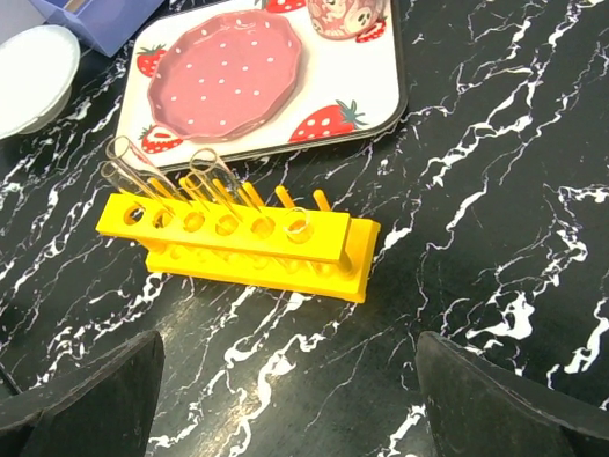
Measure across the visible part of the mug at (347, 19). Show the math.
Actual size ≈ 7.3 cm
Edge pixels: (312, 19), (376, 19)
Apparent size = 376 − 312 = 64 px
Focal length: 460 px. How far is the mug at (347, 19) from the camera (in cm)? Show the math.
Depth = focal length × actual size / apparent size = 460 × 7.3 / 64 = 52.5 cm
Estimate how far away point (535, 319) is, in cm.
35.9
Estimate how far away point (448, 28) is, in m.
0.492
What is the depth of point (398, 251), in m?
0.413
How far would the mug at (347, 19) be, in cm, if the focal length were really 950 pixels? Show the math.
Depth = focal length × actual size / apparent size = 950 × 7.3 / 64 = 108.4 cm
